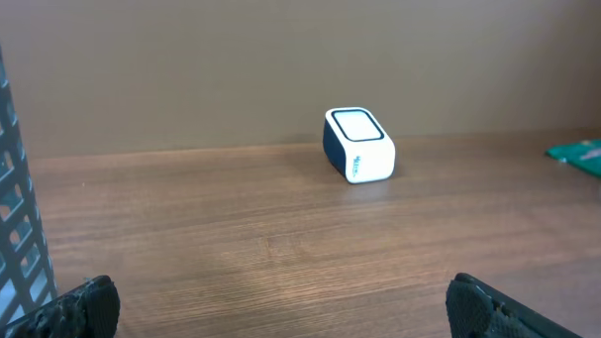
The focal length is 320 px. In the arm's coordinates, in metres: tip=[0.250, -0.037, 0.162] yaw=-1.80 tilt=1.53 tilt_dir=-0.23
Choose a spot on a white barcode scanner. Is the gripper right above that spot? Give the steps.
White barcode scanner: at (359, 152)
Where the gripper would land: below the image
Offset right in the image ≈ 0.119 m
Offset up in the image ≈ 0.389 m
Image right, in the arm's axes = (cos(yaw), sin(yaw)) = (cos(-1.80), sin(-1.80)) = (-0.227, -0.974)
Image up, in the arm's axes = (-sin(yaw), cos(yaw)) = (0.974, -0.227)
Move = offset right × image right + offset up × image up = 0.119 × (-0.227, -0.974) + 0.389 × (0.974, -0.227) = (0.352, -0.204) m
New position = tip + move = (0.250, -0.037) + (0.352, -0.204) = (0.602, -0.241) m
Distance to move = √(0.352² + (-0.204)²) = 0.407 m
Lined up (within 0.02 m)? 0.407 ≥ 0.02, so no
